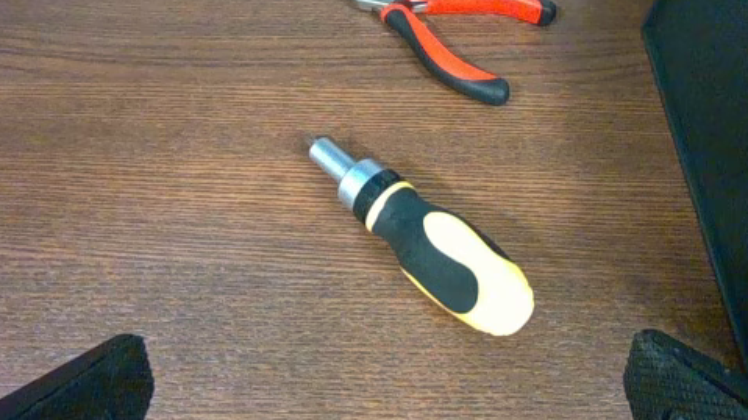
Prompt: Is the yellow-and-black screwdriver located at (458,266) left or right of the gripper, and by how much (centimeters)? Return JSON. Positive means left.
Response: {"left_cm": -2.3}

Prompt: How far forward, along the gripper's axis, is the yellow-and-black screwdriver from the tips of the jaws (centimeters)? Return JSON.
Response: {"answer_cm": 7.2}

